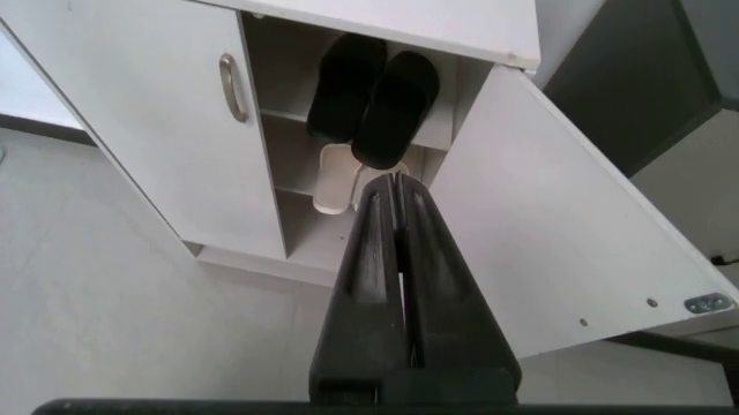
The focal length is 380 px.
Prompt: Where along the depth axis is point 353,44, counting from the camera, in centimeters?
Response: 60.2 centimetres

Prompt: Tell me the distance from the camera to point 136,118. Measure in centimeters.
Response: 56.3 centimetres

Prompt: Would you say point 322,66 lies more than 30 centimetres from where the camera is?
Response: Yes

